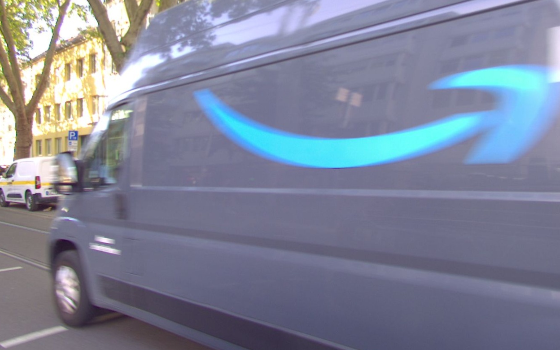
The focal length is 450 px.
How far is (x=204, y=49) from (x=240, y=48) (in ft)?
1.01

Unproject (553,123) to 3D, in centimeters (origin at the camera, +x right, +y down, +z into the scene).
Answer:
(88, -16, 149)

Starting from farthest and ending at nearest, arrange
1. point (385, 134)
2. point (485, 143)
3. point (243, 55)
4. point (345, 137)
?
point (243, 55) → point (345, 137) → point (385, 134) → point (485, 143)

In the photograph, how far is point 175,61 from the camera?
3005mm

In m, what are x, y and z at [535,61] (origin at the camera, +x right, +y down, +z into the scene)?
(0.85, -0.37, 1.53)

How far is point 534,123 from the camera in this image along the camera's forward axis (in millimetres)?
1511

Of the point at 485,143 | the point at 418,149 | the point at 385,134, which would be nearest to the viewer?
the point at 485,143

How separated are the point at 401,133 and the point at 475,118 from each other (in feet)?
1.01

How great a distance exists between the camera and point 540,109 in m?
1.50

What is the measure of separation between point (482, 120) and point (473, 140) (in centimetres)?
7

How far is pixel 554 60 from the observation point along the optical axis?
4.87 ft

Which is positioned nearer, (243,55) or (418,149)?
(418,149)

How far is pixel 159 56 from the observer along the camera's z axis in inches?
126

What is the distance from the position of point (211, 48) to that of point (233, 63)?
0.94 ft

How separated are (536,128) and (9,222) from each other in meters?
13.8

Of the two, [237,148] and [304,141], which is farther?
[237,148]

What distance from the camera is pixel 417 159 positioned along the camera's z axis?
1.79m

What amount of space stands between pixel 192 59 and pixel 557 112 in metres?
2.09

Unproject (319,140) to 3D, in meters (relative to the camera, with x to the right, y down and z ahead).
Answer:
(0.19, -0.16, 2.15)

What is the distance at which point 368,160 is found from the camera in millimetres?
1990

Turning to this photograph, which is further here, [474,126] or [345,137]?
[345,137]

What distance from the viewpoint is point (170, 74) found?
9.90ft

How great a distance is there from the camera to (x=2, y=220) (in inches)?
498
